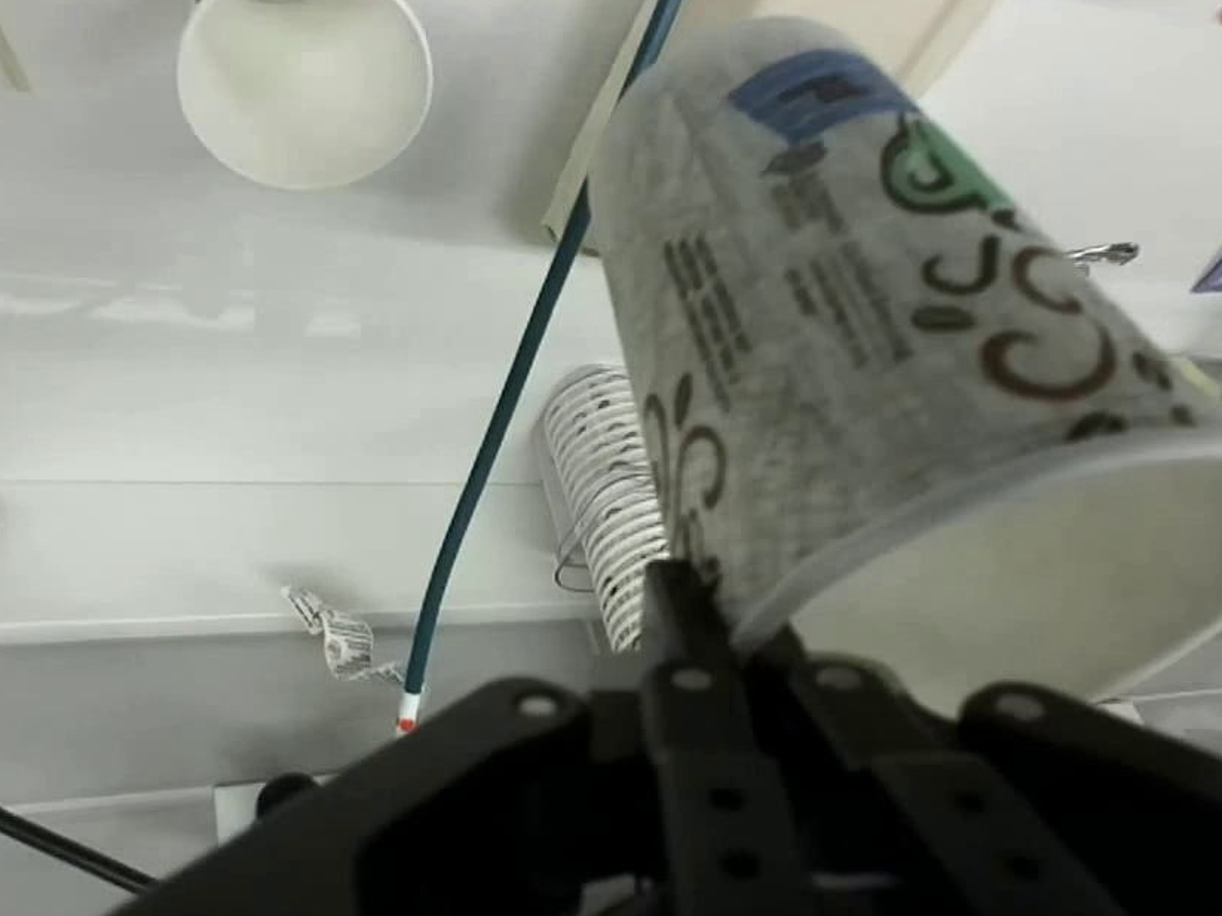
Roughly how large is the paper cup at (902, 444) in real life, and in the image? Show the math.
Real span ≈ 13.3 cm
Edge pixels: (595, 163), (1148, 670)
Span in pixels = sqrt((1148 - 595)^2 + (670 - 163)^2) = 750 px
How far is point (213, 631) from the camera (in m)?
0.660
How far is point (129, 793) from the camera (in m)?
0.589
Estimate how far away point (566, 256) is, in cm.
43.3
